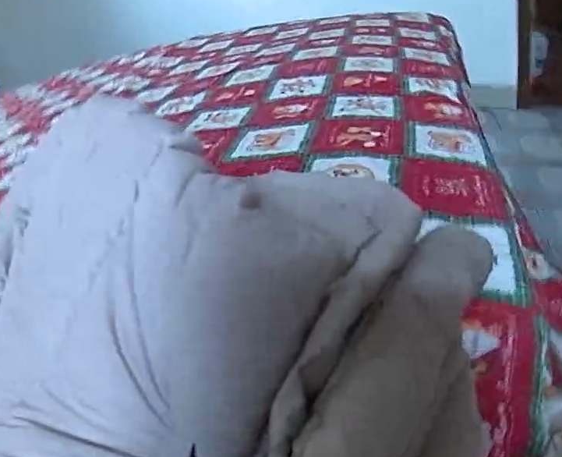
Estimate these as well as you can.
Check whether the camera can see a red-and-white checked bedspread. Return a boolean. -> True
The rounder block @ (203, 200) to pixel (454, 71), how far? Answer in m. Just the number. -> Not visible
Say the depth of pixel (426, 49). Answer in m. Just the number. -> 0.768
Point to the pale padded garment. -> (132, 288)
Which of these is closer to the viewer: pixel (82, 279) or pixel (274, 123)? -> pixel (82, 279)
